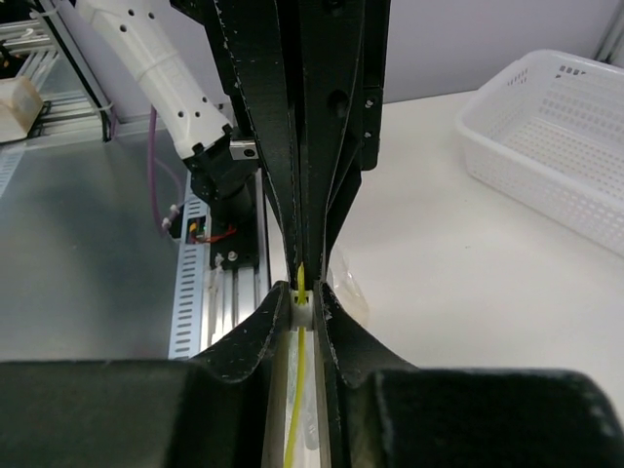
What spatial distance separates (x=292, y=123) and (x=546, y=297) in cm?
45.3

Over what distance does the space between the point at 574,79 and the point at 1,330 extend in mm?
922

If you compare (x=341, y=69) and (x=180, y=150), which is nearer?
(x=341, y=69)

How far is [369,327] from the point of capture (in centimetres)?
46.7

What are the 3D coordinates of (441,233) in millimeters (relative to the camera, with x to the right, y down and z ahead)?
(183, -5, 539)

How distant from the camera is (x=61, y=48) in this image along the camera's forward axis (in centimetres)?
64.0

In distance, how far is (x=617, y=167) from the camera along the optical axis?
0.576 meters

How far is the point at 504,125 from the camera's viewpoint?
25.08 inches

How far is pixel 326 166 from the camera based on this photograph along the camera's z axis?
0.484ft

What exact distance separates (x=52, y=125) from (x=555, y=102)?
3.192ft

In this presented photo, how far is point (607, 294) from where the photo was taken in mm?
461

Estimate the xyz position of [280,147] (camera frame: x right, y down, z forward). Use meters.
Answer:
(-0.012, -0.034, 0.146)

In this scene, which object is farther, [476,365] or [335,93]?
[476,365]

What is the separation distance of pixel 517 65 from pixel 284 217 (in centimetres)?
61.4

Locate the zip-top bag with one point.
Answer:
(297, 409)

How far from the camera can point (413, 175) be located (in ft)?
2.007

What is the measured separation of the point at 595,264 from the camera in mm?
487

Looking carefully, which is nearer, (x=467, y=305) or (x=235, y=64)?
(x=235, y=64)
